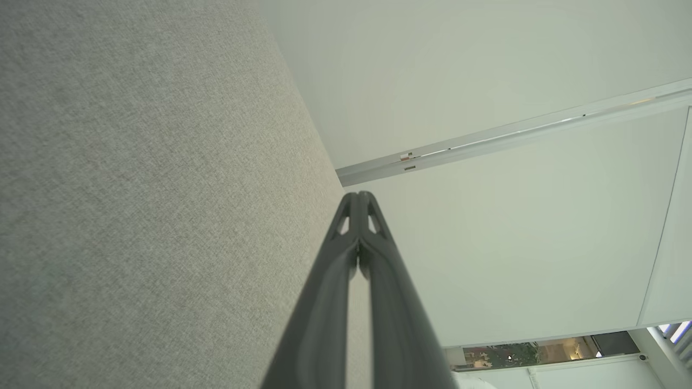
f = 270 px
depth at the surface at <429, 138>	29.6 inches
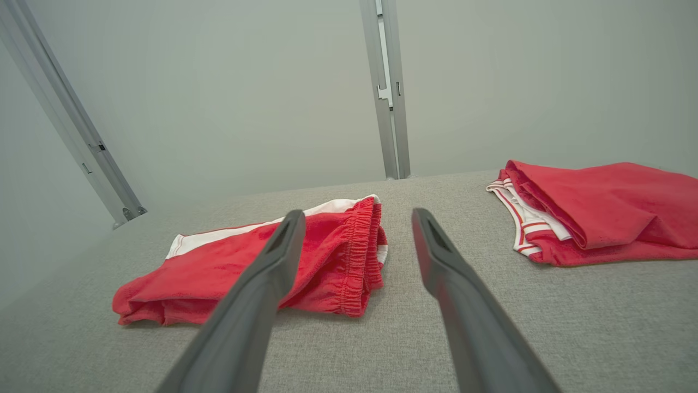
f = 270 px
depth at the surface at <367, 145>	30.8 inches
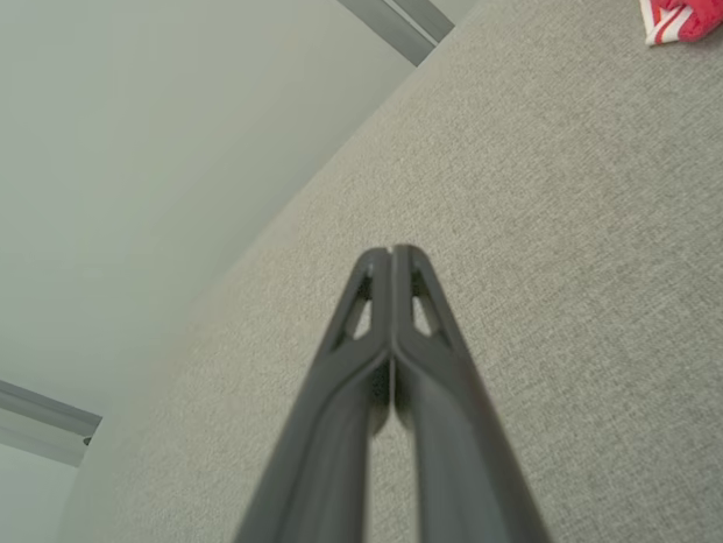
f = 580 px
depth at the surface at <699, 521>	6.2 inches
